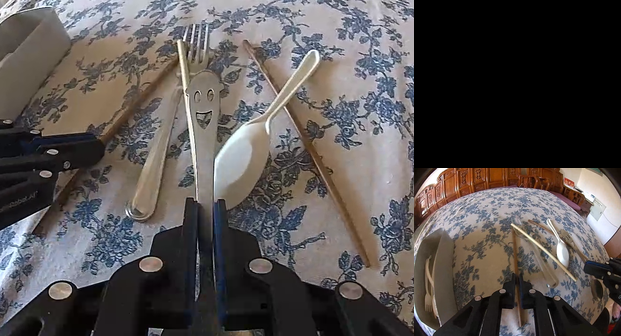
Query: hey which is further back, the white plastic spoon at <247, 151> or the steel fork at <157, 158>
Return JSON.
Result: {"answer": "steel fork"}
Query: Please give distance of the smiley-face cutout handle at <202, 102> from the blue-floral clothed bench at <370, 46>. (Unit: inches) Return JSON.
Result: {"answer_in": 7.6}
Query: Find the depth of the blue-floral clothed bench at <370, 46>. (Unit: inches) Return JSON.
Result: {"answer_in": 8.8}
Query: Is the surface at <138, 138> more in the foreground than the surface at <169, 325>? Return JSON.
Result: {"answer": false}
Query: Which is nearer to us in this shot, the smiley-face cutout handle at <202, 102> or the surface at <239, 151>? Return JSON.
Result: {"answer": "smiley-face cutout handle at <202, 102>"}
Query: Camera-to-surface at <315, 234> range in inches? Return JSON.
Result: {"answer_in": 6.2}
Query: Give me the depth of the surface at <396, 200>. (Unit: inches) Return JSON.
Result: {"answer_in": 6.1}
Query: Estimate the camera's range to the surface at <71, 175>. (Unit: inches) Return JSON.
Result: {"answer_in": 8.2}
